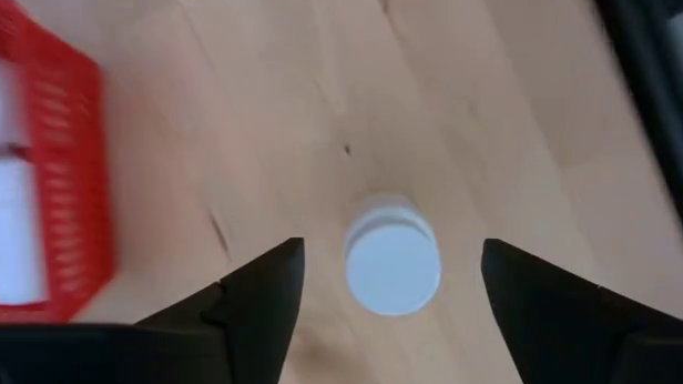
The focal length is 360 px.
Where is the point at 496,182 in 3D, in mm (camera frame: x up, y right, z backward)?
(5, 87, -198)

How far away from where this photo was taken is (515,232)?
201 mm

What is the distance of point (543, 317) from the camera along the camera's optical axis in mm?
70

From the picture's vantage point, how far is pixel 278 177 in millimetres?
203

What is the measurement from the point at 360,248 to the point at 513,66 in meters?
0.137

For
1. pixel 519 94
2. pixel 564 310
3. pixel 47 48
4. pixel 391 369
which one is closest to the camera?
pixel 564 310

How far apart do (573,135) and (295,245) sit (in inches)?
6.93

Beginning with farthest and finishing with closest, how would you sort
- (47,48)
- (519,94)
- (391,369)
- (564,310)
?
(391,369)
(519,94)
(47,48)
(564,310)

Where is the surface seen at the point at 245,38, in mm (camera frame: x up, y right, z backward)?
(84, -52, -196)

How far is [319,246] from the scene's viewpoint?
0.678 feet

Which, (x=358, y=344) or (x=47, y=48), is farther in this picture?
(x=358, y=344)

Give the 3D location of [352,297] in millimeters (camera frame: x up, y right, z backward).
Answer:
(-62, 6, -209)

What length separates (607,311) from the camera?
60mm

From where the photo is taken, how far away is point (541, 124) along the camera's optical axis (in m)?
0.194

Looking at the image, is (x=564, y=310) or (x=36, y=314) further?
(x=36, y=314)

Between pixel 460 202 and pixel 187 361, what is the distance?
0.580ft

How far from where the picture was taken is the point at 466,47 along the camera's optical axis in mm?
191

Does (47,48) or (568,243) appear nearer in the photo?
(47,48)

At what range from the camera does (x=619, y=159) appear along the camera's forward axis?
7.65 inches

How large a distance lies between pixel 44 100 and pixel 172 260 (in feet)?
0.332

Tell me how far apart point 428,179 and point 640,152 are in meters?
0.119

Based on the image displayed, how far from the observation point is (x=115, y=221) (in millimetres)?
211

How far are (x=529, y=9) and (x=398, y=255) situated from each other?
0.509ft
